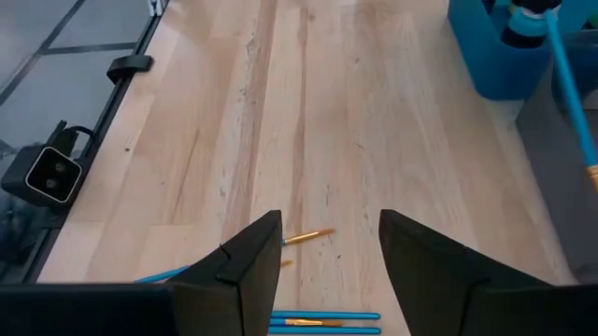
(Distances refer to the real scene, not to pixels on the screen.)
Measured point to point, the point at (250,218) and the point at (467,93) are 0.259 m apart.
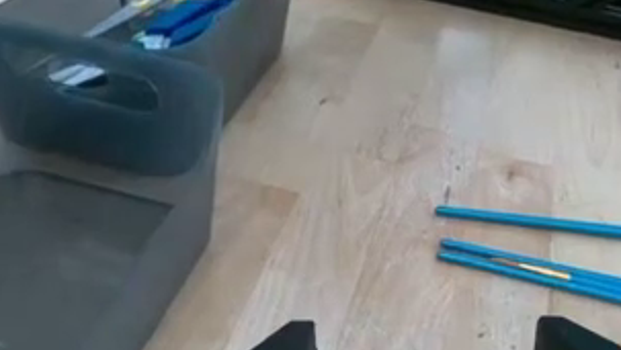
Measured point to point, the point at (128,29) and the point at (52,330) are 0.169 m apart.
